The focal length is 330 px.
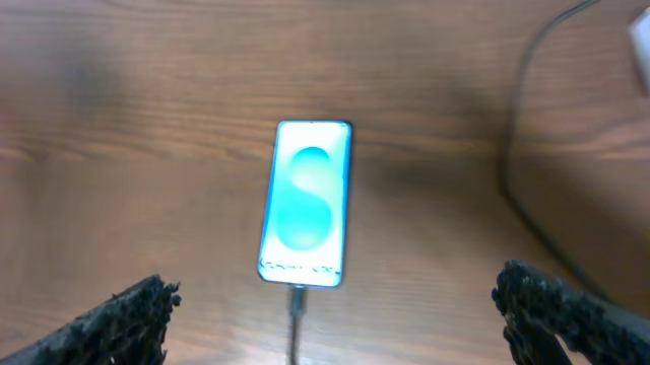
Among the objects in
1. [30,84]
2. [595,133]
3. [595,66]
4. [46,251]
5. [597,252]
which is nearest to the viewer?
[597,252]

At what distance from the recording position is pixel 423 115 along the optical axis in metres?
0.327

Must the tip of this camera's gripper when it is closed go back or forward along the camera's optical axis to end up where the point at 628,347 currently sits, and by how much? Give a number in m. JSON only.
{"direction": "back", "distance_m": 0.038}

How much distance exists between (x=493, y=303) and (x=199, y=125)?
13.04 inches

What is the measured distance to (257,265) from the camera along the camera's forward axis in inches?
11.91

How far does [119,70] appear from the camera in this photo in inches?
15.93

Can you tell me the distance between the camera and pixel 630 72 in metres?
0.310

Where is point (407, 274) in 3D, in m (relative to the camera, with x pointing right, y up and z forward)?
(0.074, -0.080, 0.282)

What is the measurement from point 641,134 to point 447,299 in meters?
0.228

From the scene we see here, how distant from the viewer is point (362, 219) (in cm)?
30.3

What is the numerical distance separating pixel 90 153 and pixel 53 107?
95 millimetres

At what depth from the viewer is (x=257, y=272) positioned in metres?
0.301

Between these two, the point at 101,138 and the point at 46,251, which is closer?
the point at 46,251

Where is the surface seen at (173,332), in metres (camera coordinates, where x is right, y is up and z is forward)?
(-0.134, -0.136, 0.295)

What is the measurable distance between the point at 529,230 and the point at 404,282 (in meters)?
0.115

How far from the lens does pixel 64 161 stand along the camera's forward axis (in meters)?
0.372

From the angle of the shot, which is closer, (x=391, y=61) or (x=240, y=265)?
(x=240, y=265)

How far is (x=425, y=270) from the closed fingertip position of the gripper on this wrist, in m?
0.210

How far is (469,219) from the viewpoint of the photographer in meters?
0.289

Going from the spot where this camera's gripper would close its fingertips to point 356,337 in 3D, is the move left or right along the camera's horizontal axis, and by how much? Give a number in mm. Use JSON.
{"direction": "right", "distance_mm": 29}

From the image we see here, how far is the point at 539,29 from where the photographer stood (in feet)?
1.110

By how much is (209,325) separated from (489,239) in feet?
0.838

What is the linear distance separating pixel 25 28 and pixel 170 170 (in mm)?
337

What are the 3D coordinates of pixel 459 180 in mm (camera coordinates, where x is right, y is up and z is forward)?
(126, 0, 300)

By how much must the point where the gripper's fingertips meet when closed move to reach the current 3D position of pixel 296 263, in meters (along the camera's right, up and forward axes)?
(-0.023, -0.038, 0.196)

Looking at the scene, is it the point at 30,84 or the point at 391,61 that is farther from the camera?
the point at 30,84

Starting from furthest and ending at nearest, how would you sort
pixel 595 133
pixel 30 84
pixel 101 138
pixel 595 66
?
pixel 30 84
pixel 101 138
pixel 595 66
pixel 595 133
